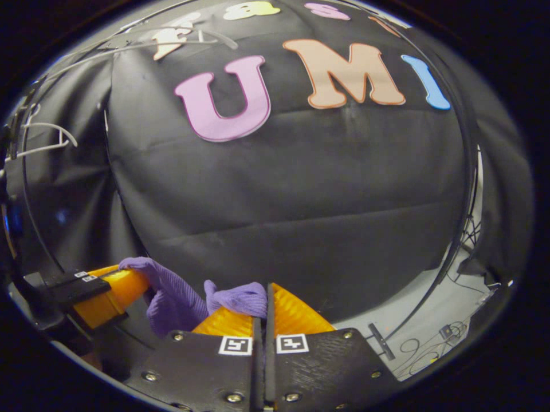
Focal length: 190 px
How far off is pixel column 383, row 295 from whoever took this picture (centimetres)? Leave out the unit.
66.5
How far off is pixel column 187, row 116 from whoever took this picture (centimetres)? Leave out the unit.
44.0
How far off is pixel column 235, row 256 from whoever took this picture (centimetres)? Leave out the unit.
57.3
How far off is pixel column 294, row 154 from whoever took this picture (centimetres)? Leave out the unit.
47.1
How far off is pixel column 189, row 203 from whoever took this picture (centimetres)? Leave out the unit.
51.6
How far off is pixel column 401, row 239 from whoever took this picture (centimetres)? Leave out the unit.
53.2
